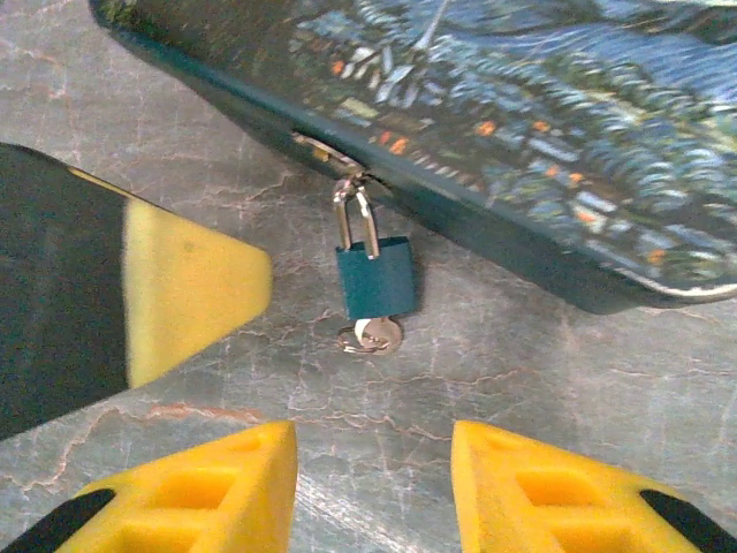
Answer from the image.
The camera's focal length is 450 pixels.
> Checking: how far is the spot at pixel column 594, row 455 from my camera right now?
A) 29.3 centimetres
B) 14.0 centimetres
B) 14.0 centimetres
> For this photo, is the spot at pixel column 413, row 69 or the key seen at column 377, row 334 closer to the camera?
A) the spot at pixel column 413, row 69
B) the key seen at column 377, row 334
A) the spot at pixel column 413, row 69
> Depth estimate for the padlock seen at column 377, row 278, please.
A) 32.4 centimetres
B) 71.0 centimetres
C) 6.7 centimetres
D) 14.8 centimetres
D) 14.8 centimetres
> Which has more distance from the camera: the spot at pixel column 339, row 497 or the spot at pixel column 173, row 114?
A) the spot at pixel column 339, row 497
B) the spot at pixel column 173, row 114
B) the spot at pixel column 173, row 114
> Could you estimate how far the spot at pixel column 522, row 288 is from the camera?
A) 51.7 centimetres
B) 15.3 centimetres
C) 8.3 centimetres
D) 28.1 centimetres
B) 15.3 centimetres
